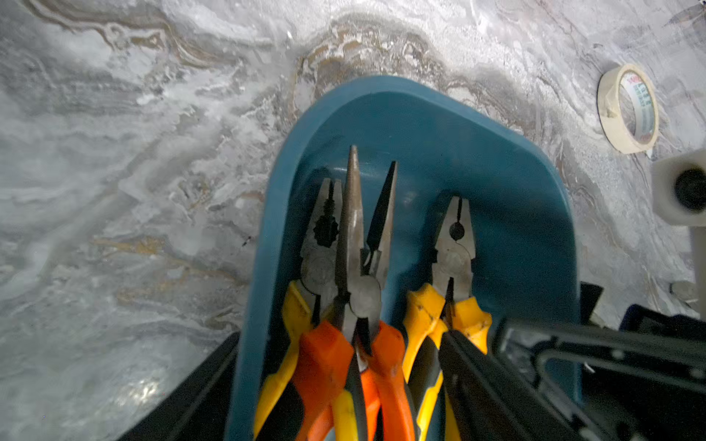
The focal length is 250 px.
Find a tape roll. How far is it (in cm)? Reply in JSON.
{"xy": [628, 77], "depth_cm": 29.1}
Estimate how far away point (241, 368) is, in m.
0.06
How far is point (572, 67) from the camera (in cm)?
26.4
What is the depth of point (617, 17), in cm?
31.4
